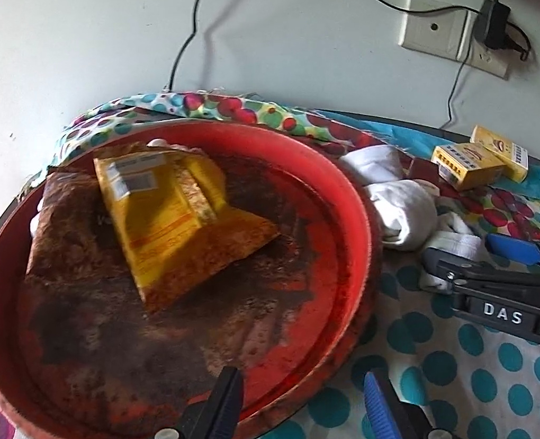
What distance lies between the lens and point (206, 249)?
0.728 feet

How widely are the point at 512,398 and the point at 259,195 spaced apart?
268 millimetres

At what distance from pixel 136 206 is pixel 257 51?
0.317m

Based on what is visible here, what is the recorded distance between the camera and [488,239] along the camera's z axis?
229mm

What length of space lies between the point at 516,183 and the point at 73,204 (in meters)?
0.496

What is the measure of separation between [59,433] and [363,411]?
0.174 metres

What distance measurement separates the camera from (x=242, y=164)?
1.120 feet

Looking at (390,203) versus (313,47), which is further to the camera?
(313,47)

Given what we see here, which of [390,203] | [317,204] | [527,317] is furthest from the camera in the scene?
[317,204]

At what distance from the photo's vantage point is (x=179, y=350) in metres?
0.187

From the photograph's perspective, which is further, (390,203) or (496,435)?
(390,203)

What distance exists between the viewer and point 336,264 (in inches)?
9.39

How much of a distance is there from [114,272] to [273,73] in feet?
1.191

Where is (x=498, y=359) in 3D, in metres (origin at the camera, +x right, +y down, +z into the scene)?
(0.161, 0.092, 0.172)

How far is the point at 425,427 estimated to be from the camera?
0.220 feet

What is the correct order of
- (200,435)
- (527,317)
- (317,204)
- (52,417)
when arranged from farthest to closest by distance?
(317,204) > (52,417) > (527,317) > (200,435)

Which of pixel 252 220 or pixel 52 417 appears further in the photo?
pixel 252 220

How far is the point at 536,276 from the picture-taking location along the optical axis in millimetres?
132

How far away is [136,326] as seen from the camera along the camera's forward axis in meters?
0.199

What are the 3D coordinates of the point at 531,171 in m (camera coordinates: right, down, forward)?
(0.373, -0.094, 0.360)

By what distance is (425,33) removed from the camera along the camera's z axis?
0.360 meters

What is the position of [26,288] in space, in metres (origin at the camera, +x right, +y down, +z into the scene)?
(-0.216, 0.045, 0.223)

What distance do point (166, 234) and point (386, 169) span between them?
187 millimetres
